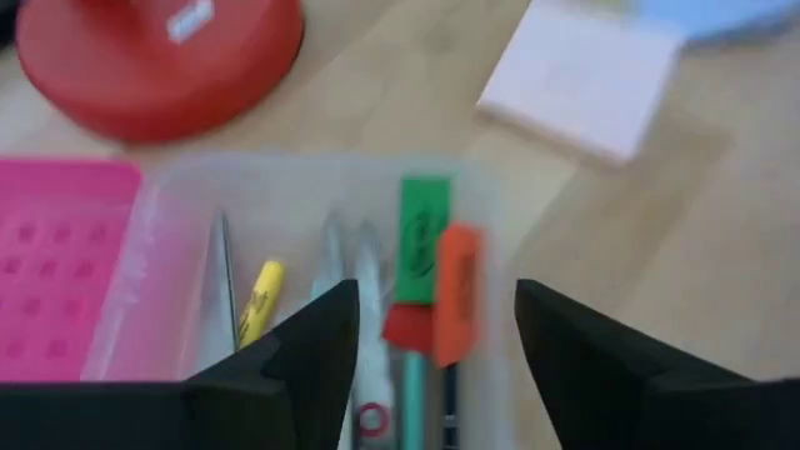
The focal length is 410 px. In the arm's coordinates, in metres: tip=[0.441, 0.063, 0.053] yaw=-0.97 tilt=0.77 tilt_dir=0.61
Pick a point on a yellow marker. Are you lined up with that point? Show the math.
Yellow marker: pixel (256, 311)
Spot straight below the gripper: (434, 322)
Offset right in the picture ≈ -0.068 m
Offset up in the picture ≈ 0.008 m
Picture right, in the arm's axes = (cos(yaw), sin(yaw)) = (cos(-0.97), sin(-0.97)) = (0.565, -0.825)
Picture up, in the arm's axes = (-sin(yaw), cos(yaw)) = (0.825, 0.565)
Move = offset right · picture right + offset up · picture up = -0.068 · (0.565, -0.825) + 0.008 · (0.825, 0.565) = (-0.032, 0.061) m
New position = tip + move = (0.441, 0.063) + (-0.032, 0.061) = (0.409, 0.124) m
Distance to move = √((-0.032)² + 0.061²) = 0.069 m
Lined up (within 0.02 m)? 0.069 ≥ 0.02, so no
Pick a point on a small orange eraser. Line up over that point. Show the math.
Small orange eraser: pixel (459, 248)
Spot straight below the gripper: (434, 322)
Offset right in the picture ≈ 0.009 m
Offset up in the picture ≈ 0.025 m
Picture right, in the arm's axes = (cos(yaw), sin(yaw)) = (cos(-0.97), sin(-0.97)) = (0.565, -0.825)
Picture up, in the arm's axes = (-sin(yaw), cos(yaw)) = (0.825, 0.565)
Move = offset right · picture right + offset up · picture up = 0.009 · (0.565, -0.825) + 0.025 · (0.825, 0.565) = (0.026, 0.007) m
New position = tip + move = (0.441, 0.063) + (0.026, 0.007) = (0.467, 0.070) m
Distance to move = √(0.026² + 0.007²) = 0.027 m
Lined up already (within 0.02 m)? 0.027 ≥ 0.02, so no
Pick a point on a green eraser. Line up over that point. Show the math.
Green eraser: pixel (426, 189)
Spot straight below the gripper: (434, 322)
Offset right in the picture ≈ -0.002 m
Offset up in the picture ≈ 0.050 m
Picture right, in the arm's axes = (cos(yaw), sin(yaw)) = (cos(-0.97), sin(-0.97)) = (0.565, -0.825)
Picture up, in the arm's axes = (-sin(yaw), cos(yaw)) = (0.825, 0.565)
Move = offset right · picture right + offset up · picture up = -0.002 · (0.565, -0.825) + 0.050 · (0.825, 0.565) = (0.040, 0.030) m
New position = tip + move = (0.441, 0.063) + (0.040, 0.030) = (0.481, 0.093) m
Distance to move = √(0.040² + 0.030²) = 0.050 m
Lined up already (within 0.02 m)? 0.050 ≥ 0.02, so no
